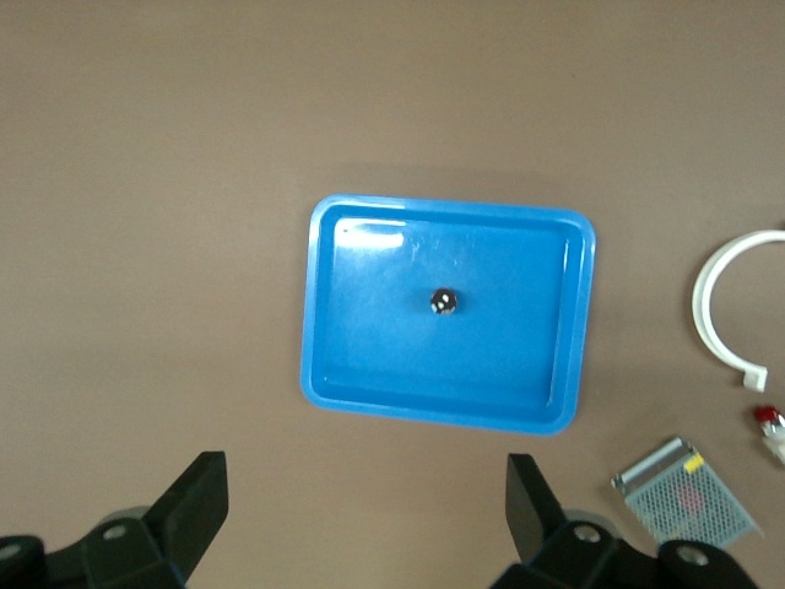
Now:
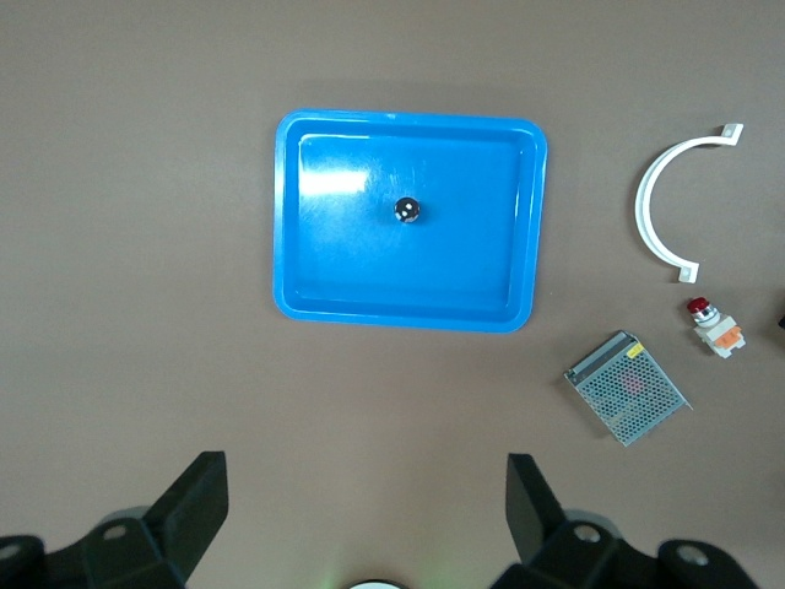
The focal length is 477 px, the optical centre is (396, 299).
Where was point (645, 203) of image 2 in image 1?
[705, 299]
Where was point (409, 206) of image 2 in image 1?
[445, 298]
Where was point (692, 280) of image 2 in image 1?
[759, 386]
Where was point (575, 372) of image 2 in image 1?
[624, 480]
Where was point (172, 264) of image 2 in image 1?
[200, 343]
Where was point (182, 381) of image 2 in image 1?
hidden
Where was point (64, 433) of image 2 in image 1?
[81, 510]
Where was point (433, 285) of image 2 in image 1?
[469, 377]
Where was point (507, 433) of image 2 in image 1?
hidden
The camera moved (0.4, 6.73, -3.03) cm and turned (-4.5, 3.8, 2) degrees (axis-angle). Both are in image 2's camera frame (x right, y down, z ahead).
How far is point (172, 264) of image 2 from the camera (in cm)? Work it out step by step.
Match in image 1: (200, 343)
Lens distortion: small
With the camera's turn undone = (200, 343) rotated by (4.5, -3.8, -2) degrees = (164, 314)
Parallax in y = 314 - 264 = 50 px
Pixels from centre = 314 - 299 = 15 px
Depth = (focal length * move down - pixels from centre * move ahead) / parallax = (477 * 6.73 - 15 * (-3.03)) / 50 = (3210.21 - (-45.45)) / 50 = 3255.66 / 50 = 65.1 cm
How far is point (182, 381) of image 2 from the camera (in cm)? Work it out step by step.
Match in image 1: hidden, so can't triangulate
Depth by eye ≈ 67.0 cm
